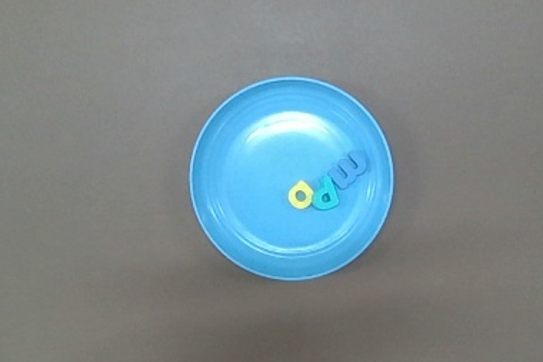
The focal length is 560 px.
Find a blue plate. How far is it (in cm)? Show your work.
Location: (290, 159)
Opposite edges: (220, 250), (362, 107)
Apparent size = √((362 - 220)² + (250 - 107)²) = 202 px
True size ≈ 19.7 cm
Distance = focal length · true size / apparent size = 560 · 19.7 / 202 = 54.6 cm
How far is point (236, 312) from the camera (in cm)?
58.2
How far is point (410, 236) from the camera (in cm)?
57.3
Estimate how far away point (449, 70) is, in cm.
55.0
